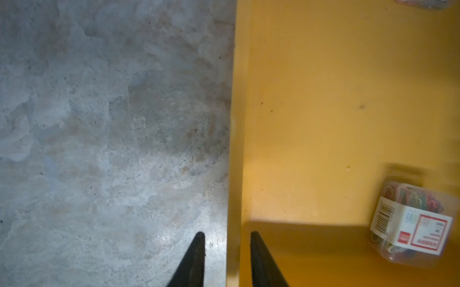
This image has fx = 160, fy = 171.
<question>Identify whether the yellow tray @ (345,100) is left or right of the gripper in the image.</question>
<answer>right</answer>
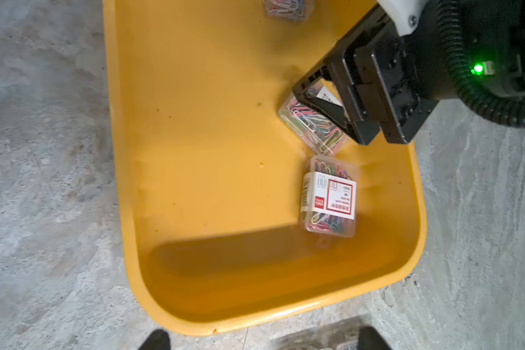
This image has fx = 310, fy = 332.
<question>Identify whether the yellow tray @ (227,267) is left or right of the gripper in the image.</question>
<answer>left</answer>
